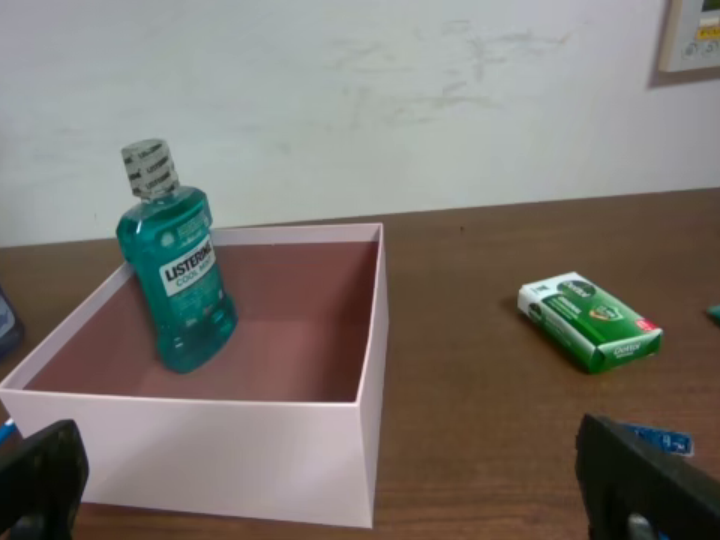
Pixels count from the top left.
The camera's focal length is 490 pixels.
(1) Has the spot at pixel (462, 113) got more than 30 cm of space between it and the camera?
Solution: yep
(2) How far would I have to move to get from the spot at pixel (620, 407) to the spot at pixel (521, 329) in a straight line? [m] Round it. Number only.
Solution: 0.10
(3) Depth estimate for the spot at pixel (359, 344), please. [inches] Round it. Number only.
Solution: 16
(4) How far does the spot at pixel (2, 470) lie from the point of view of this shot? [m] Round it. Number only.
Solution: 0.07
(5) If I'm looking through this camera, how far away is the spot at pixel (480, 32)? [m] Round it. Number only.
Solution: 0.53
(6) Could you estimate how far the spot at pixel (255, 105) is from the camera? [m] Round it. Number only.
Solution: 0.57
